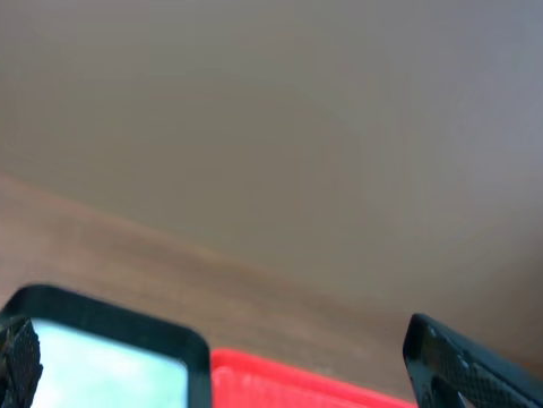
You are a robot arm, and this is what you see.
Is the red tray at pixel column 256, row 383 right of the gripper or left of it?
right
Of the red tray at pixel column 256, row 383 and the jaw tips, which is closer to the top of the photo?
the jaw tips
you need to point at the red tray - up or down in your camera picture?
down
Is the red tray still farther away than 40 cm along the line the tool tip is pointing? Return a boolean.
false
